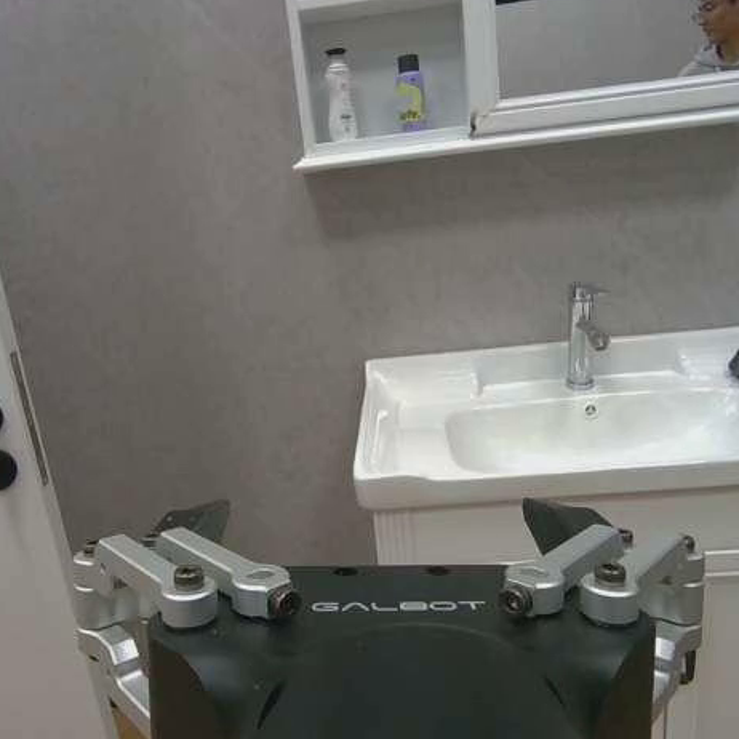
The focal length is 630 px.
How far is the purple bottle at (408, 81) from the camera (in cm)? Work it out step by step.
Real span ~ 11.8 cm
Edges: (406, 54), (414, 129)
Span in the image = sqrt((414 - 406)**2 + (129 - 54)**2) = 75 px
Distance from the camera = focal length * real span / span in the image = 630 * 11.8 / 75 = 99.1 cm
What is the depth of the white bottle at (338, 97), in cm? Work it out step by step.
Real span ~ 14.6 cm
Edges: (333, 48), (344, 139)
Span in the image = sqrt((344 - 333)**2 + (139 - 48)**2) = 92 px
Distance from the camera = focal length * real span / span in the image = 630 * 14.6 / 92 = 100.0 cm
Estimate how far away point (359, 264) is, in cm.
119.1
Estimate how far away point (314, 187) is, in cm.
115.9
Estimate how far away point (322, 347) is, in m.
1.241
